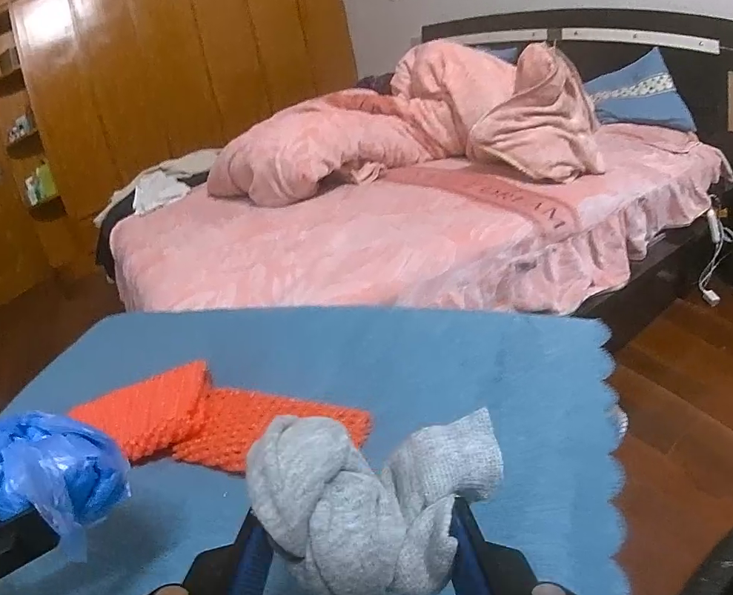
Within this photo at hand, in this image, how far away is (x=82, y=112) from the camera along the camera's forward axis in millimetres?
2339

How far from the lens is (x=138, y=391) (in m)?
0.328

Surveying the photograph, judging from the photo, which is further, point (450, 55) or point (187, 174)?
point (187, 174)

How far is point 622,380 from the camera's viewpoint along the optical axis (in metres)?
0.992

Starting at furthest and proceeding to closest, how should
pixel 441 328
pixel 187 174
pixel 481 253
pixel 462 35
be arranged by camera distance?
1. pixel 462 35
2. pixel 187 174
3. pixel 481 253
4. pixel 441 328

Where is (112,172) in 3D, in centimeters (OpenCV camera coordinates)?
(-163.1, -90.3, 259.3)

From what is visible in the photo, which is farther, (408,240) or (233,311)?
(408,240)

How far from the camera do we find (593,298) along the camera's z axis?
85.2 cm

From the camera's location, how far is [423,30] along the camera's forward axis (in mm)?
2604

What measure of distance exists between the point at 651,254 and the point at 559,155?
1.225ft

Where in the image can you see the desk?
(359, 361)

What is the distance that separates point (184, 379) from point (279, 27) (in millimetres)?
3366

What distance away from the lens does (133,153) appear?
2640 millimetres

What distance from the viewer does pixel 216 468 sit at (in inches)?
10.73

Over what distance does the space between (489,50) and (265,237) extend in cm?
204.6

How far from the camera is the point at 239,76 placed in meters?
2.890

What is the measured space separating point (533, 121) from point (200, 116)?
8.445 ft

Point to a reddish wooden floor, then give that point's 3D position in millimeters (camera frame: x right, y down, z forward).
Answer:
[728, 422], at (869, 241, 802)

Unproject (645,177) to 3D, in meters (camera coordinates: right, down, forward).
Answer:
(0.726, -0.356, 1.018)
